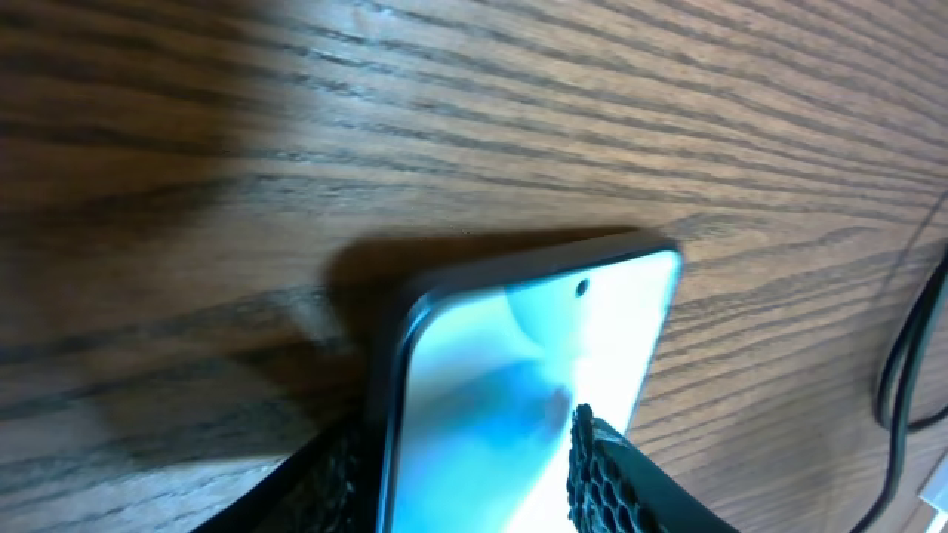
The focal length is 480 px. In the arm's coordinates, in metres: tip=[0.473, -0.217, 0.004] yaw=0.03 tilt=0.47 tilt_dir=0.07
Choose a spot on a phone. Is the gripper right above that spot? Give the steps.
Phone: pixel (522, 338)
Where the gripper would land: (469, 437)
Error right in the picture ≈ 0.011 m
Error up in the picture ≈ 0.020 m
Picture right, in the arm's axes = (cos(yaw), sin(yaw)) = (cos(0.03), sin(0.03)) = (1.000, 0.030)
Picture up, in the arm's axes = (-sin(yaw), cos(yaw)) = (-0.030, 1.000)
Move = error right × picture right + error up × picture up = 0.011 × (1.000, 0.030) + 0.020 × (-0.030, 1.000) = (0.010, 0.020) m
New position = tip + move = (0.473, -0.217) + (0.010, 0.020) = (0.483, -0.197) m
Length of the move = √(0.010² + 0.020²) = 0.022 m
Lined up (within 0.02 m)? 0.022 ≥ 0.02, so no
